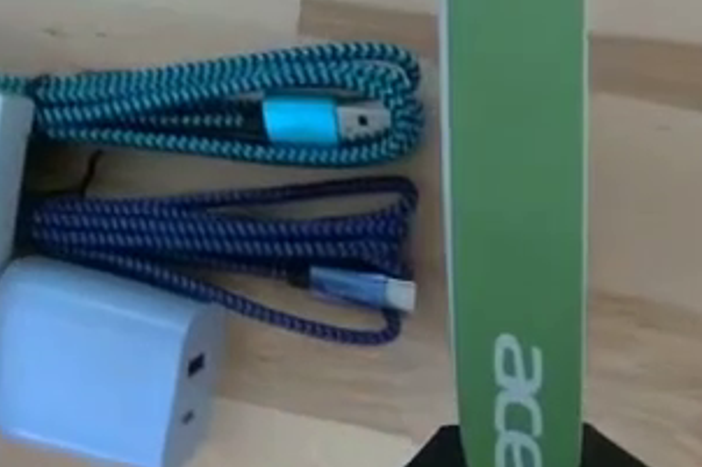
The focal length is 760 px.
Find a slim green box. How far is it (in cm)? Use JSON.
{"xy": [512, 31], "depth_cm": 9.4}
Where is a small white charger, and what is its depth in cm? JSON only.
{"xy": [101, 347], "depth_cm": 17.0}
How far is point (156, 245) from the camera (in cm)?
17.3
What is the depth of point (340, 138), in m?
0.171
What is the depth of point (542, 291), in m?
0.098
